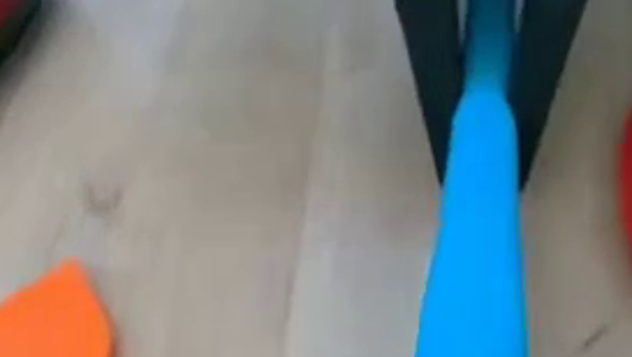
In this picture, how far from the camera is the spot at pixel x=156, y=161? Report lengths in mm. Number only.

193

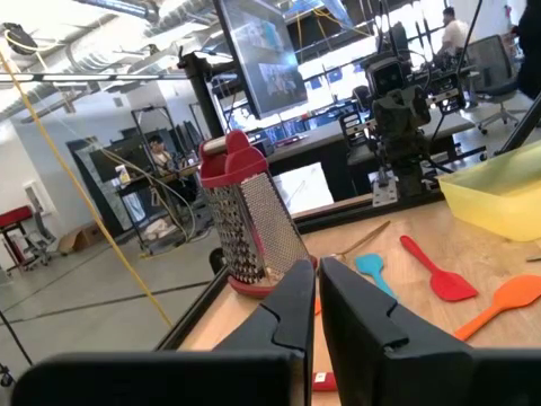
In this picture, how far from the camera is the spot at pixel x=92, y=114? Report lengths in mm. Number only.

4831

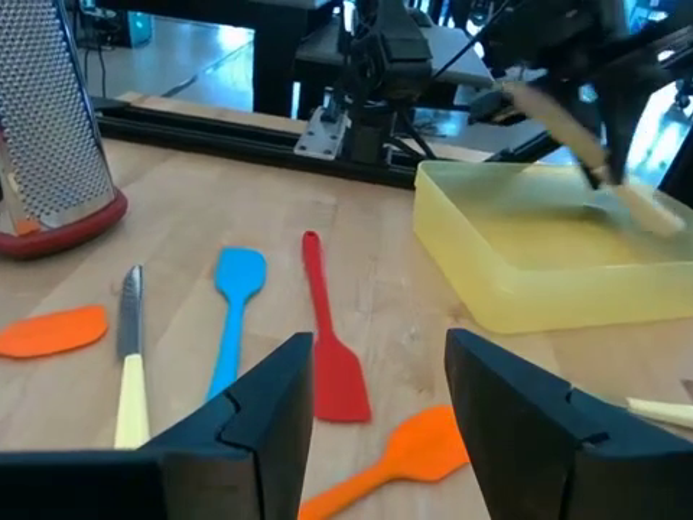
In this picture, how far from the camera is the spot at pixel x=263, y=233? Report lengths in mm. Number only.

441

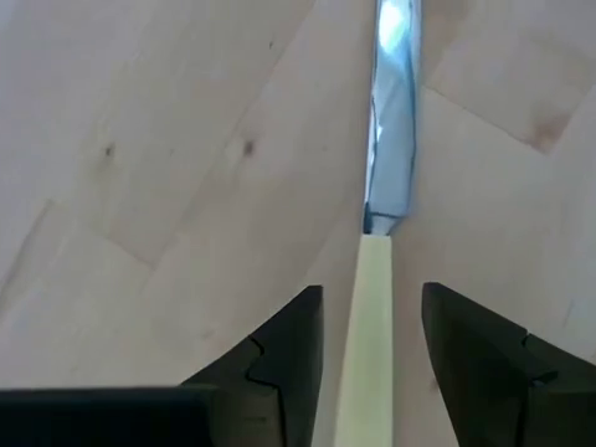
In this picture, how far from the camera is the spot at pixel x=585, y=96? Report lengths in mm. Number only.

123

